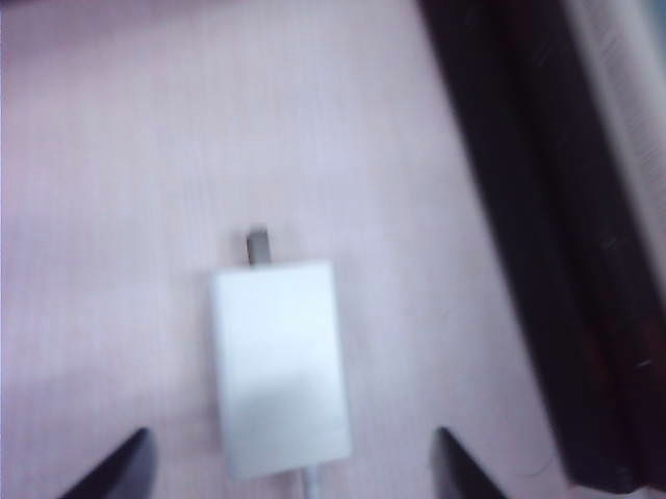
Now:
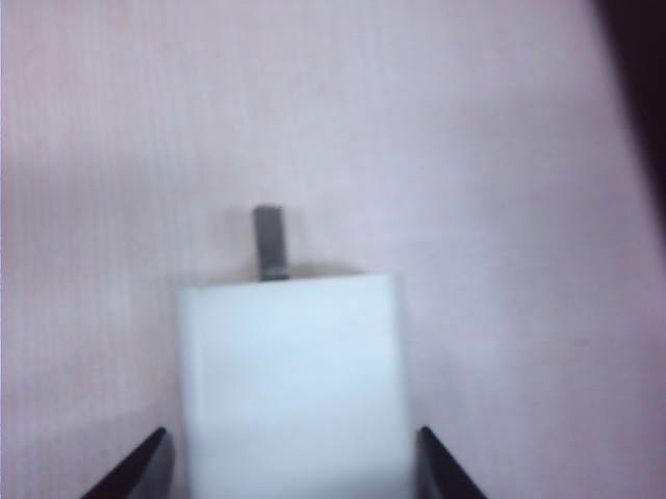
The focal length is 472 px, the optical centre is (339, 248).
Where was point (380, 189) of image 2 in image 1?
[325, 215]
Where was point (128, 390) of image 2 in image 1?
[170, 348]
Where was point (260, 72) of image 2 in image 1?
[246, 143]
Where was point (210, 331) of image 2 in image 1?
[239, 294]
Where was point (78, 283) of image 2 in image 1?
[134, 280]
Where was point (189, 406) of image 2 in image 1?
[229, 338]
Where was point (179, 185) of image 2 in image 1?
[198, 216]
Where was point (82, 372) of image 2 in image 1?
[139, 338]
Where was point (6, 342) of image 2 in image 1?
[87, 320]
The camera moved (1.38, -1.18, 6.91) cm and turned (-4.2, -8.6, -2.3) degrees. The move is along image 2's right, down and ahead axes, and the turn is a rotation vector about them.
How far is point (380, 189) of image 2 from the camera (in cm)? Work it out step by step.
Match in image 1: (325, 215)
Lens distortion: small
Without the rotation = (325, 215) rotated by (4.2, 8.6, 2.3) degrees = (398, 180)
Parallax in x = 398 - 380 = 18 px
Pixels from centre = 398 - 339 = 59 px
Depth = (focal length · move right - pixels from centre · move ahead) / parallax = (472 · 1.38 - 59 · 6.91) / 18 = (651.36 - 407.69) / 18 = 243.67 / 18 = 13.5 cm
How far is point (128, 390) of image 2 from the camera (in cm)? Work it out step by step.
Match in image 1: (170, 348)
Lens distortion: small
Without the rotation = (170, 348) rotated by (4.2, 8.6, 2.3) degrees = (245, 304)
Parallax in x = 245 - 128 = 117 px
Pixels from centre = 245 - 339 = -94 px
Depth = (focal length · move right - pixels from centre · move ahead) / parallax = (472 · 1.38 - (-94) · 6.91) / 117 = (651.36 - (-649.54)) / 117 = 1300.9 / 117 = 11.1 cm
